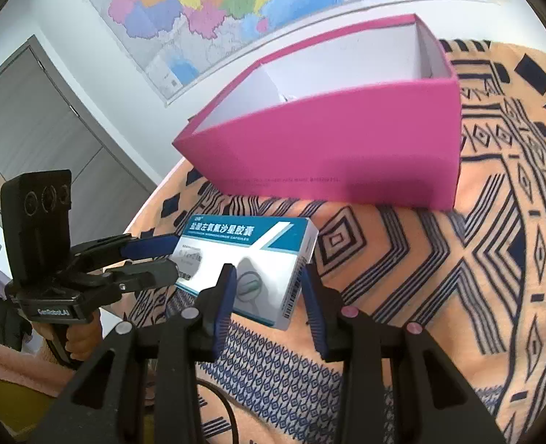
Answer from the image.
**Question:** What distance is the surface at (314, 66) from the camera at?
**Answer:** approximately 11.7 inches

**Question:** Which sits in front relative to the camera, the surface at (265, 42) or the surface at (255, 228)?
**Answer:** the surface at (255, 228)

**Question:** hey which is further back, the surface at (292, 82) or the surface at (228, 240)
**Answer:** the surface at (292, 82)

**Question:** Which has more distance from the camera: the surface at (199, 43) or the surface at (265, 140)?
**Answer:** the surface at (199, 43)

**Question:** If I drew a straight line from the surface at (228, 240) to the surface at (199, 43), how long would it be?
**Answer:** approximately 20.4 inches

